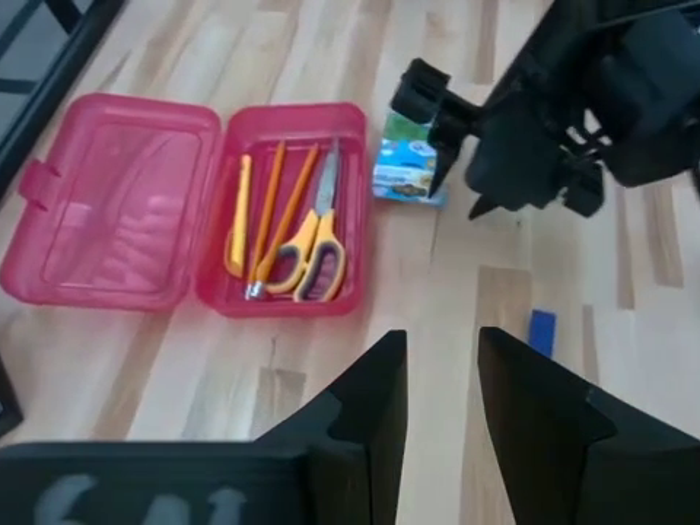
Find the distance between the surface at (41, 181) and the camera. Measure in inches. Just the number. 17.0
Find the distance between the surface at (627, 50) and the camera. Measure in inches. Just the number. 9.4
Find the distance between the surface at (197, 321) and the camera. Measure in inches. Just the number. 16.8
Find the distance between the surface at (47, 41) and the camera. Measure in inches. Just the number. 80.7
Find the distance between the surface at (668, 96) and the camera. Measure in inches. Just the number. 8.9
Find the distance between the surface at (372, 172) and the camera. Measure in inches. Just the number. 18.8
